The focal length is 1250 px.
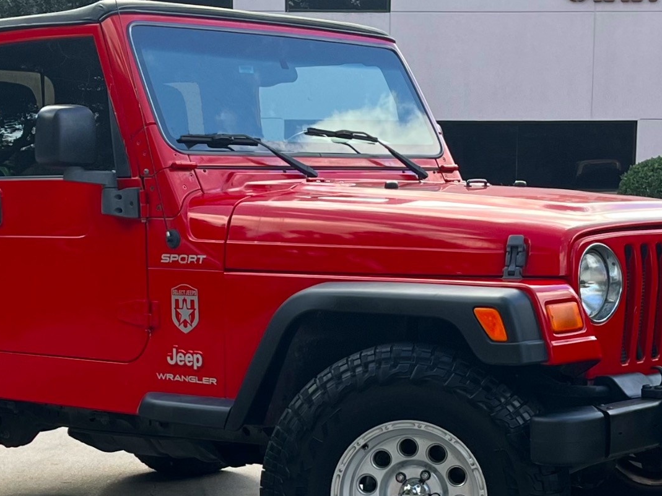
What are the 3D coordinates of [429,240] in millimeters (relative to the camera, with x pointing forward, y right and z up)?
(3909, 307, 22)

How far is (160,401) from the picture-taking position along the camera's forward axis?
174 inches

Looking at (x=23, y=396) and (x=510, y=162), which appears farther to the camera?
(x=510, y=162)

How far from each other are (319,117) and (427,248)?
4.32 ft

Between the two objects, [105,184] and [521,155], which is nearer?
[105,184]

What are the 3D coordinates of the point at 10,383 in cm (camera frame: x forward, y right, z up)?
(494, -127, -54)

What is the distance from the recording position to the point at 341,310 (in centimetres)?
393

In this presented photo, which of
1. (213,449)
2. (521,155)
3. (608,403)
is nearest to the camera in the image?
(608,403)

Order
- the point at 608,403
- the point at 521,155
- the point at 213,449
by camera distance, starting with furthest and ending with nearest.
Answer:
the point at 521,155 > the point at 213,449 > the point at 608,403

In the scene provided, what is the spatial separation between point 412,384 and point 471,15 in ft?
61.9

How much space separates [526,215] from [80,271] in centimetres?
172

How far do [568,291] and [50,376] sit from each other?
2108 millimetres

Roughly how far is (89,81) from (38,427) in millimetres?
1466

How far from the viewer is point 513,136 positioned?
2220 centimetres

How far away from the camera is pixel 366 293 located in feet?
12.7

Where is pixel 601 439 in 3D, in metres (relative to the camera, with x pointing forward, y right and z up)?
(3.66, 0.79, -0.56)

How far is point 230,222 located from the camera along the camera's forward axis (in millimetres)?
4305

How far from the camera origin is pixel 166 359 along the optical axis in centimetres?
445

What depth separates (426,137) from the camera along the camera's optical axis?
5455 mm

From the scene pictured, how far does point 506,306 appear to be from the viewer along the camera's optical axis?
3.62 m

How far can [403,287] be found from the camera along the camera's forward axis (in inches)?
151

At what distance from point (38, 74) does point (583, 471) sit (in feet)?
8.35
